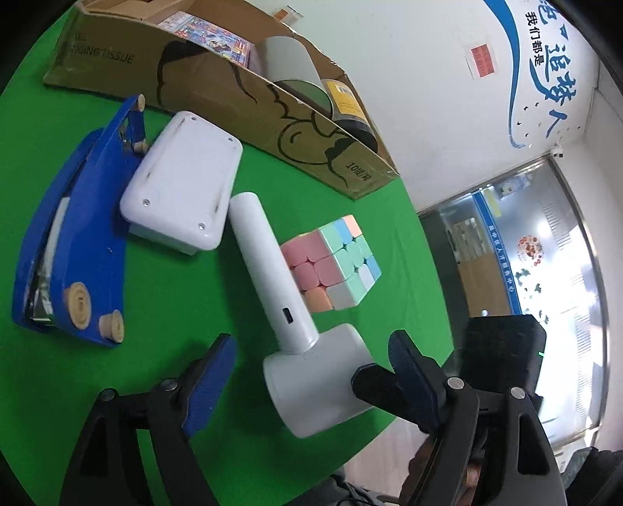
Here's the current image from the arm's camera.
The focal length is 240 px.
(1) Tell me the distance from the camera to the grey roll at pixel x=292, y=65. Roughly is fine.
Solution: ~0.16 m
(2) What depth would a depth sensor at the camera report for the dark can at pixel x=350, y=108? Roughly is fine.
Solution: ~0.22 m
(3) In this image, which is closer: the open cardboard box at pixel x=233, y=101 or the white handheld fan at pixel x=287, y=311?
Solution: The white handheld fan
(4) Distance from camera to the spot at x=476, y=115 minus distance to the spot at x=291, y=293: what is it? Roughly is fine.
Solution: ~0.97 m
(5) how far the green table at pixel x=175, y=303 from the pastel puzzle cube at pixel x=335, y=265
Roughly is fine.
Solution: ~0.10 m
